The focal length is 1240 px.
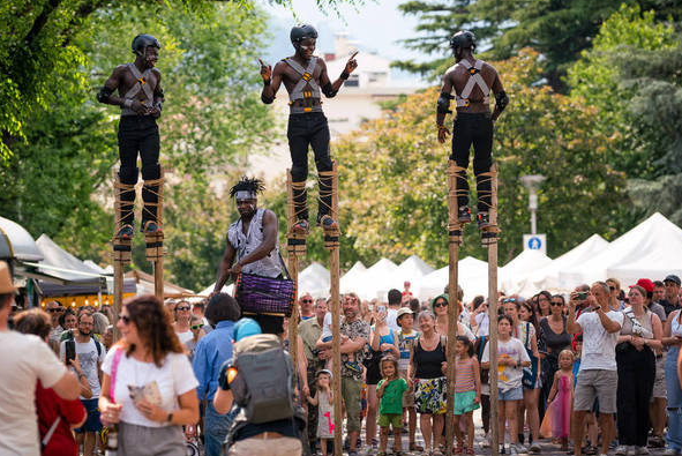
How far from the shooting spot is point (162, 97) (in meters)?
13.4

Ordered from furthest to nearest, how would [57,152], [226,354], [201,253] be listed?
[201,253] → [57,152] → [226,354]

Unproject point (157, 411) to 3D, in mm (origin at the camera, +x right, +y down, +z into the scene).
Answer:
(-1061, 1061, 7169)

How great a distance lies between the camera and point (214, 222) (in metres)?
65.0

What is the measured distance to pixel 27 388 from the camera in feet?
22.3

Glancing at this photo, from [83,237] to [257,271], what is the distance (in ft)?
87.8

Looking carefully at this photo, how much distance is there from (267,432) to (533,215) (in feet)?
92.2

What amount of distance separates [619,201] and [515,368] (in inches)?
1078

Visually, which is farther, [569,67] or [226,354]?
[569,67]

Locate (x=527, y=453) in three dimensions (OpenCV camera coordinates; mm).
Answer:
(2588, 3117, 17292)

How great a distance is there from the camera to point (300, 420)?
841 centimetres

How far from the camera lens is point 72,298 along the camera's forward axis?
113 ft

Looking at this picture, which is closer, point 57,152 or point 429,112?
point 57,152

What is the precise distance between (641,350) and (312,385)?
4.46 m

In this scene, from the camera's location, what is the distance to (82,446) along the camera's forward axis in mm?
16965

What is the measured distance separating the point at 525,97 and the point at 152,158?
29.6m

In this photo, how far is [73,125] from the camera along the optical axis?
30708 mm

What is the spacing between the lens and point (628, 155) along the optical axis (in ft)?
143

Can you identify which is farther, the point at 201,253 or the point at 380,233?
the point at 201,253

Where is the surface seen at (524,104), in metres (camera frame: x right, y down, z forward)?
(6.07, -4.08, 41.26)

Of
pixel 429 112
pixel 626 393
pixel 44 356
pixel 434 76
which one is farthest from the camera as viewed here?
pixel 434 76

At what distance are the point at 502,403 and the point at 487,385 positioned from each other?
714 mm

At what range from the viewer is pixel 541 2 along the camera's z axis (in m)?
51.4
